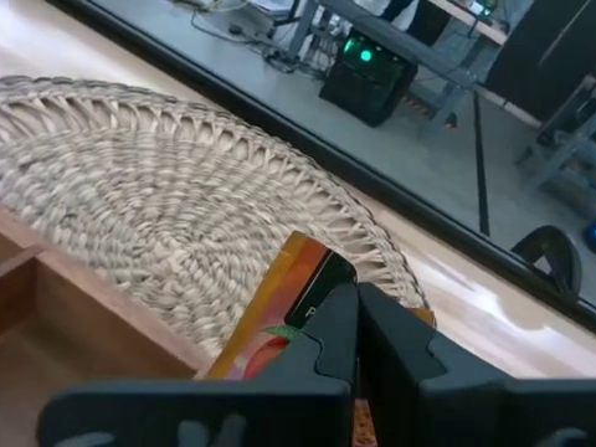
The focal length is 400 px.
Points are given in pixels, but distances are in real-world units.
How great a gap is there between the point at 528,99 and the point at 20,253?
4093 mm

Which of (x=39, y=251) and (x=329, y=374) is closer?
(x=329, y=374)

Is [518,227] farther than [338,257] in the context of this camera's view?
Yes

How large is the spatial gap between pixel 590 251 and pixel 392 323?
11.533 ft

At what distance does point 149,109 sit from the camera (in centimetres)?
33.2

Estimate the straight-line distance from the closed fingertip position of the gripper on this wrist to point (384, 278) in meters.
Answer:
0.20

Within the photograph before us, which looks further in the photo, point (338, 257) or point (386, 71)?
point (386, 71)

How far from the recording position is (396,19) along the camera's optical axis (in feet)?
8.61

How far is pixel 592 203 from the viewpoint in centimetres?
308.8

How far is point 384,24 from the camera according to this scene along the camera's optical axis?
259.1cm

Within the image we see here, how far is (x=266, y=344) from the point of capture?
0.340ft

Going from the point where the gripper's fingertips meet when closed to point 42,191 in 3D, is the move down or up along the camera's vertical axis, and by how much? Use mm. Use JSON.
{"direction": "up", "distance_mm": 37}

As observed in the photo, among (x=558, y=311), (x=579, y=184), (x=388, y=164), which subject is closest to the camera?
(x=558, y=311)

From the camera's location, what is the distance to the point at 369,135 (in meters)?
2.66

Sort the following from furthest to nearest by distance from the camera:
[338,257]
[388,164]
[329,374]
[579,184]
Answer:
[579,184], [388,164], [338,257], [329,374]

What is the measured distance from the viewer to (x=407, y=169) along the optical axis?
253.1 cm

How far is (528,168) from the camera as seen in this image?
334.3 cm

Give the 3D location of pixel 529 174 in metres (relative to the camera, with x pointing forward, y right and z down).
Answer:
(3.310, 1.958, -0.414)

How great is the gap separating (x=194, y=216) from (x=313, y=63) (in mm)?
2917

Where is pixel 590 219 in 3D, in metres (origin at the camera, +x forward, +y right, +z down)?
(3.085, 2.329, -0.035)

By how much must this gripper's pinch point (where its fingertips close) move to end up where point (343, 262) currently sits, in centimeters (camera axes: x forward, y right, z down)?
(-0.1, -0.3, -0.9)

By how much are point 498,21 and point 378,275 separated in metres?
2.91

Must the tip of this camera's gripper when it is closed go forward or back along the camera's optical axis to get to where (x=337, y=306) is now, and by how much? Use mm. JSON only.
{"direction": "back", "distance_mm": 20}

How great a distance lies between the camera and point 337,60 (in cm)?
263.4

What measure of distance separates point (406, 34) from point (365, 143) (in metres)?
0.79

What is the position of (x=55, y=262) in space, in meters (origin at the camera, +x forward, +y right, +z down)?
(0.149, -0.088, 0.014)

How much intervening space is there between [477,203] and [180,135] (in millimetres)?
2630
